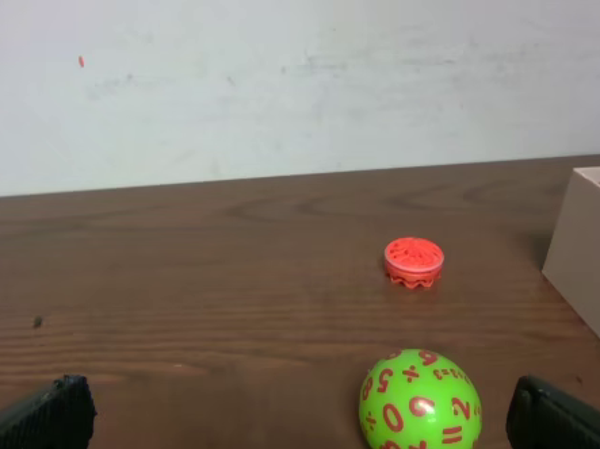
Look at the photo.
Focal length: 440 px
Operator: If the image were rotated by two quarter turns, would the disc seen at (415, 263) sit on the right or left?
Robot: Left
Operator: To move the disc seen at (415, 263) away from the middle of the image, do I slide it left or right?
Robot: Right
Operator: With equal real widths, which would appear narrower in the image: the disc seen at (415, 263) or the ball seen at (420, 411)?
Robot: The disc
